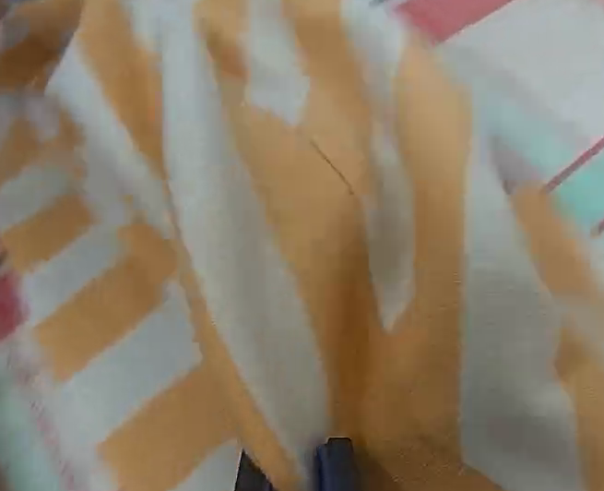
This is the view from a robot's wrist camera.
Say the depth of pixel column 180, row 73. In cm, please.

Around 15.6 centimeters.

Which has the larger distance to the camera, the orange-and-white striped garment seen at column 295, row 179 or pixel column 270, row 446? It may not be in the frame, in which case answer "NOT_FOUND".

The orange-and-white striped garment seen at column 295, row 179.

